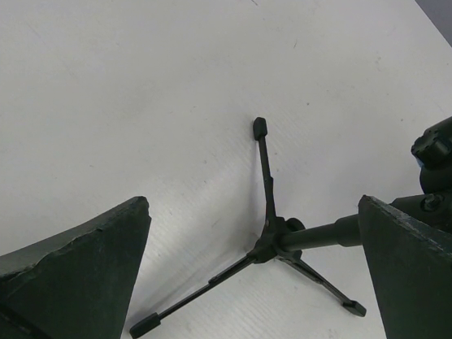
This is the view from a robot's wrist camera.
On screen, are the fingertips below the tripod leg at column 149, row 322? No.
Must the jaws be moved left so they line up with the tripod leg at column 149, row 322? Yes.
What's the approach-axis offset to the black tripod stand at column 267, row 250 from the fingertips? Looks like 4.3 cm.
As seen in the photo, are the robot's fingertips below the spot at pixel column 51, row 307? No.
